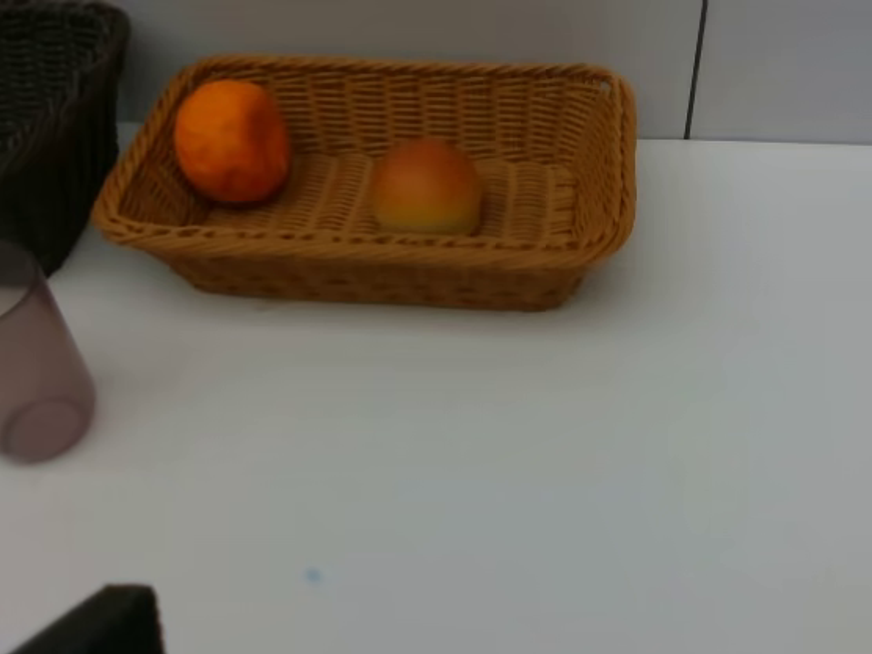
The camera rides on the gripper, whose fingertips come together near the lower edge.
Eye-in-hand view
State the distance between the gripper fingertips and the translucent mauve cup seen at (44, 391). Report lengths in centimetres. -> About 40.5 centimetres straight-line.
